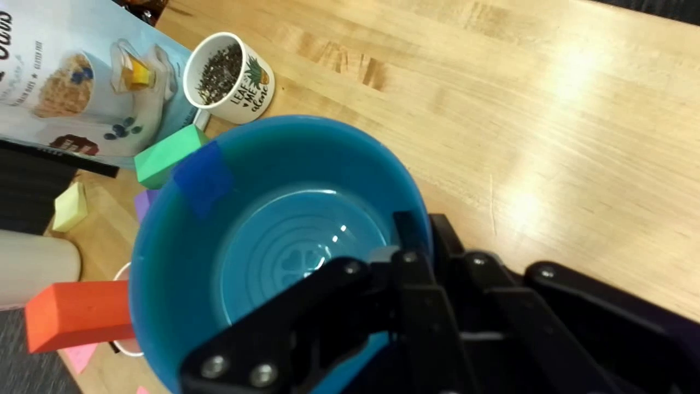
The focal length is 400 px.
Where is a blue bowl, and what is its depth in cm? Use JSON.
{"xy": [295, 219], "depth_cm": 21.2}
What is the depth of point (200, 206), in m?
0.197
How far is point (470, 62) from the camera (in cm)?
34.6
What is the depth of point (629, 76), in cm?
29.0
